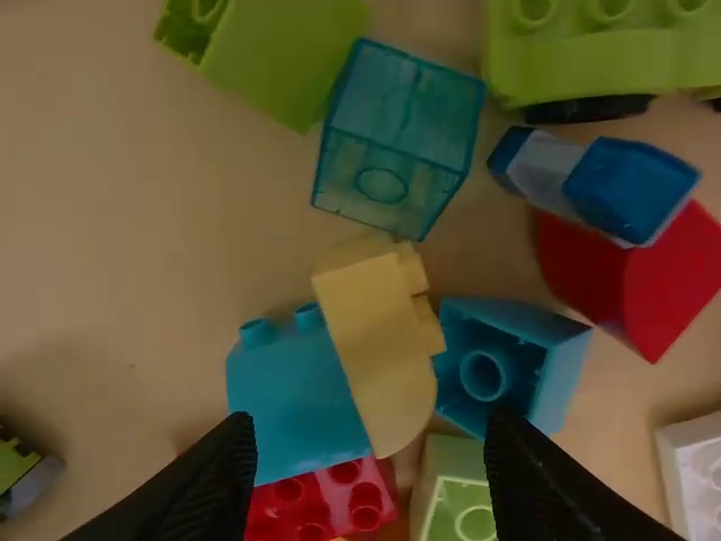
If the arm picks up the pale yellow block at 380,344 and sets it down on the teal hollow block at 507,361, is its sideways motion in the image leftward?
no
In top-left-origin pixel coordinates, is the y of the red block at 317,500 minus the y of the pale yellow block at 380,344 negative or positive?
positive
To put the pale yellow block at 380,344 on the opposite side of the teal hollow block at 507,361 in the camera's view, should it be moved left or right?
right
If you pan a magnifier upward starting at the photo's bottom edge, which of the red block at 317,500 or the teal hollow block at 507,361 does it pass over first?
the red block
